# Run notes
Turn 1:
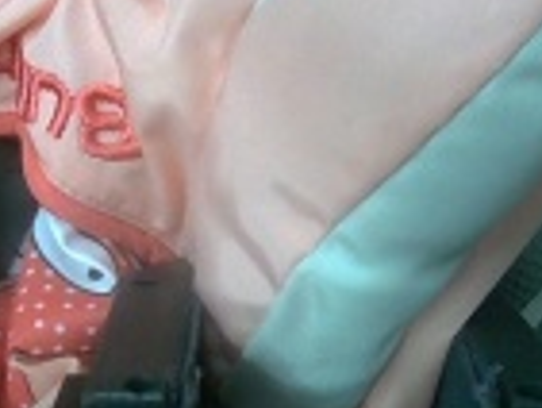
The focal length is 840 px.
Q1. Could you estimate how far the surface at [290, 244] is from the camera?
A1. roughly 7.5 centimeters

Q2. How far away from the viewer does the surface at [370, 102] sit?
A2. roughly 6.9 centimeters

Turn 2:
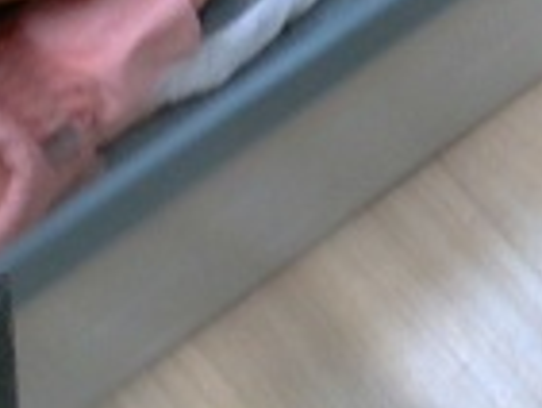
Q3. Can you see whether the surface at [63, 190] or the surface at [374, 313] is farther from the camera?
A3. the surface at [374, 313]

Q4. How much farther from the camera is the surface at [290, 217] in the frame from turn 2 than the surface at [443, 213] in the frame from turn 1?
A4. 15.9 centimeters

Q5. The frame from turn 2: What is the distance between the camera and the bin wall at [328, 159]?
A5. roughly 21.9 centimeters

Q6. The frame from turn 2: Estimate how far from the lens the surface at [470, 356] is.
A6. roughly 23.1 centimeters

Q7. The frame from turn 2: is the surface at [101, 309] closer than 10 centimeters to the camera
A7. no

